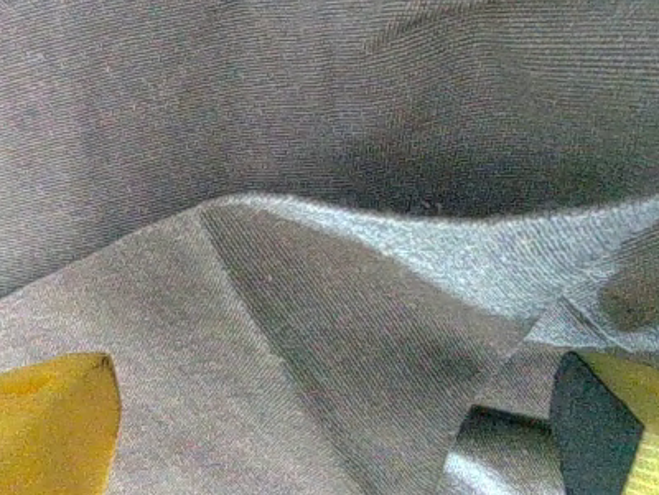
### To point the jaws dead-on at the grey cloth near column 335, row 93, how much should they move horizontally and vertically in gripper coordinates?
Left: 0.1cm, then up: 3.6cm.

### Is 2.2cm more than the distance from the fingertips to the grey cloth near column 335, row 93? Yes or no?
No.

